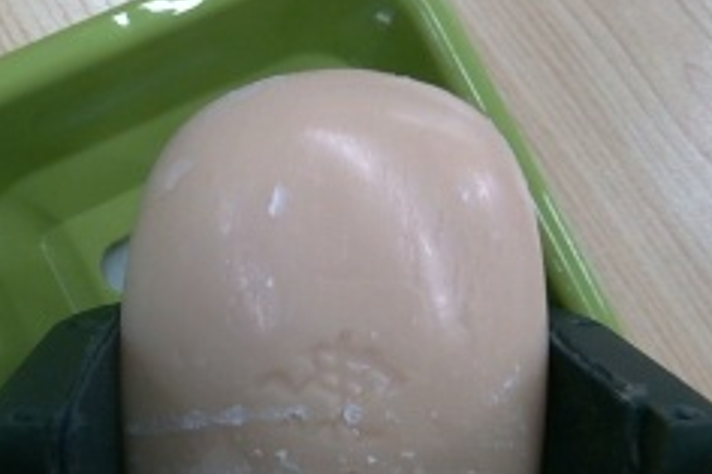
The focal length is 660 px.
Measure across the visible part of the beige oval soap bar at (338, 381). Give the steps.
Actual size ~ 5.6 cm
Edge pixels: (125, 381), (544, 381)
Size in pixels = 544 - 125 = 419 px
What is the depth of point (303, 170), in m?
0.078
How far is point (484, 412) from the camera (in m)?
0.081
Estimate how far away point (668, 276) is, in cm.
13.8
